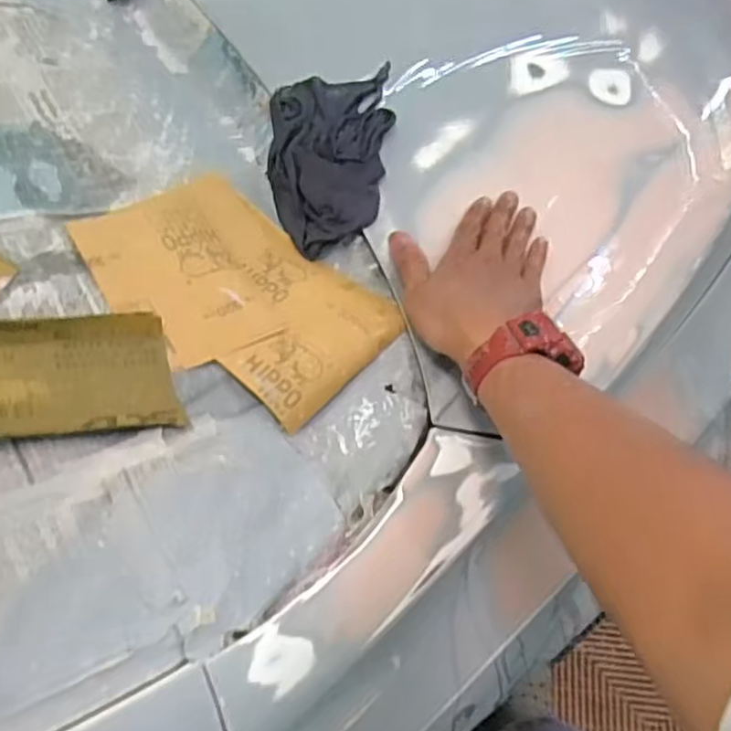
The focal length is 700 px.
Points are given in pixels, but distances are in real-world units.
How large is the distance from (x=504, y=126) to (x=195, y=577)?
0.501 meters

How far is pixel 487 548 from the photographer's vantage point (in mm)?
530

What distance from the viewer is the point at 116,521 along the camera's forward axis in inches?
16.30

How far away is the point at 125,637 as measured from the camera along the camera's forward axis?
0.386 metres

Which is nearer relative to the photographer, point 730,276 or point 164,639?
point 164,639

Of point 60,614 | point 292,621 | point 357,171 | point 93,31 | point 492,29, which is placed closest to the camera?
point 60,614

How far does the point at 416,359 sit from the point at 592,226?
9.28 inches

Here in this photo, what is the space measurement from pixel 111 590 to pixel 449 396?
0.864 ft

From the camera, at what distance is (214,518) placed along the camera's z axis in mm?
446

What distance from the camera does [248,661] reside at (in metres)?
0.405

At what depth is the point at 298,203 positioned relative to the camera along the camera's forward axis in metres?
0.595

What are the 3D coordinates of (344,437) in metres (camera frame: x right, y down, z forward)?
(-0.015, 0.053, 0.519)

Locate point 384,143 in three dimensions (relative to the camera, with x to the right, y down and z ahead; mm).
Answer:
(17, -198, 628)

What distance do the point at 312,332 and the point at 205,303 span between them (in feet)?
0.274

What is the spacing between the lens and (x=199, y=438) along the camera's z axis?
1.536 feet

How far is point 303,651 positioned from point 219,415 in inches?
6.55

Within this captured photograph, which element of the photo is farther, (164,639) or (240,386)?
(240,386)

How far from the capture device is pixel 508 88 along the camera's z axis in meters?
0.699

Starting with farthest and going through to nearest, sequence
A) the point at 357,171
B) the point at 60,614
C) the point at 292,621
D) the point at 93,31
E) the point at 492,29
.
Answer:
1. the point at 492,29
2. the point at 93,31
3. the point at 357,171
4. the point at 292,621
5. the point at 60,614

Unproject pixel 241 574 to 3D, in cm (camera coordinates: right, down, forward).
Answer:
(-7.8, 13.1, 43.9)

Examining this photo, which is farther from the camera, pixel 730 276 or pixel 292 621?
pixel 730 276

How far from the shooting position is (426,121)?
0.653 m

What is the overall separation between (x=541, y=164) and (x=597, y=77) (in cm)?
15.1
